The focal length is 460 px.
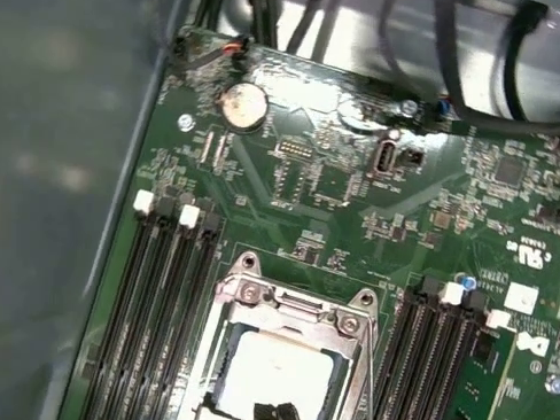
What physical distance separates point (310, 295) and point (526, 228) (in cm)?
10.2

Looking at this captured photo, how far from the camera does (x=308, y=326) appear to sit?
19.9cm

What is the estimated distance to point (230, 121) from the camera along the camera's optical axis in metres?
0.203

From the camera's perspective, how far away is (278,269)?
206 millimetres

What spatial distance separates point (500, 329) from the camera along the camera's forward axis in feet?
0.609

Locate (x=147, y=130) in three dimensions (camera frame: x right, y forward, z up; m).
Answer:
(-0.061, 0.208, 0.037)

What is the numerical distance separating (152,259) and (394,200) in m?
0.113

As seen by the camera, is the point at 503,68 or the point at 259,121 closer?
the point at 259,121

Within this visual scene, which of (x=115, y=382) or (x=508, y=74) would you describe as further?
(x=508, y=74)

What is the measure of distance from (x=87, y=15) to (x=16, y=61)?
0.036m

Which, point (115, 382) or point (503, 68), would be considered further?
point (503, 68)

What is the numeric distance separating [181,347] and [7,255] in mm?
97

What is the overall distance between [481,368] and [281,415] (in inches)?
3.66

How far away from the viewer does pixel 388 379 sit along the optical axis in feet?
0.664

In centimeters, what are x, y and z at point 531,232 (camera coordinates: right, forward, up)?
(11.3, 21.0, -1.0)

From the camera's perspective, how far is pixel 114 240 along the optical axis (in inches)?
7.99

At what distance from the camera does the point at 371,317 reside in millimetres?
204

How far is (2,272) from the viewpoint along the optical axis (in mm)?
124

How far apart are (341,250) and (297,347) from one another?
0.047m

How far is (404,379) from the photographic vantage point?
0.664 ft

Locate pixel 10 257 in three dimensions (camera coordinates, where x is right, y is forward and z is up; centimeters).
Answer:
(-7.9, 12.7, -1.4)
